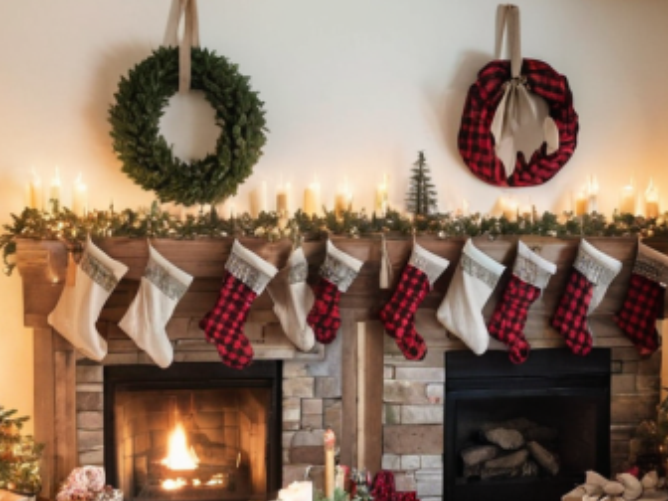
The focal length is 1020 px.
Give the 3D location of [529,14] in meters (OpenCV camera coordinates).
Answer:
(0.91, -1.09, 4.76)

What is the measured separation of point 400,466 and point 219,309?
1.08 meters

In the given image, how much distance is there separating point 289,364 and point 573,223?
4.47 feet

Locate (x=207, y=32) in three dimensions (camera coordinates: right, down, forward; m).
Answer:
(-0.55, -0.94, 4.52)

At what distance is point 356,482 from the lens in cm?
406

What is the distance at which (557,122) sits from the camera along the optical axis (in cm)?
467

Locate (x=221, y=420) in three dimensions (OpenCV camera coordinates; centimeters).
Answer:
(-50, 75, 452)

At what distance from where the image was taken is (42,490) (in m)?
4.17

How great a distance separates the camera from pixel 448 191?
4699mm

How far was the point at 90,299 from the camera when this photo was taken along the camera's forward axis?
13.1ft

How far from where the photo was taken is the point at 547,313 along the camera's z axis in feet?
14.7

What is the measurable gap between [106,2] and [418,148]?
149 cm

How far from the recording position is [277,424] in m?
4.41

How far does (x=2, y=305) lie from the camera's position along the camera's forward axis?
14.4 feet

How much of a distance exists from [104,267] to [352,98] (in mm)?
1381

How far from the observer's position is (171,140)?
448cm

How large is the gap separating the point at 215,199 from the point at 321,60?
79cm

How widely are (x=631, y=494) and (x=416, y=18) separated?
2.28 metres
